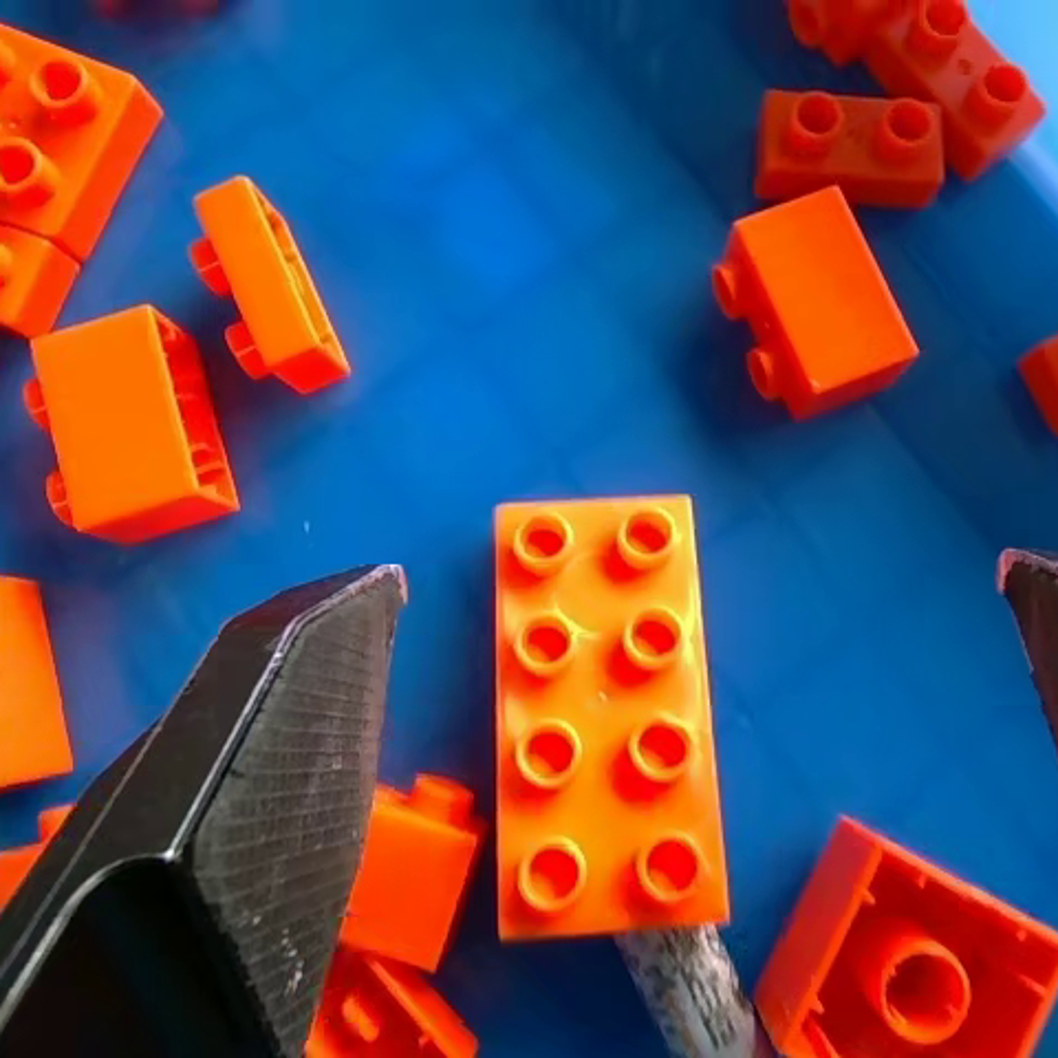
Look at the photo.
How much jaw opening does the long eight-stud brick require?
Options: 28 mm | 17 mm
=> 28 mm
Straight-line distance, the slim silver-grey battery to the long eight-stud brick?
Options: 54 mm | 38 mm | 19 mm | 27 mm
=> 38 mm
What's your best estimate of how long the long eight-stud brick is?
Options: 247 mm | 93 mm | 57 mm | 152 mm
=> 57 mm
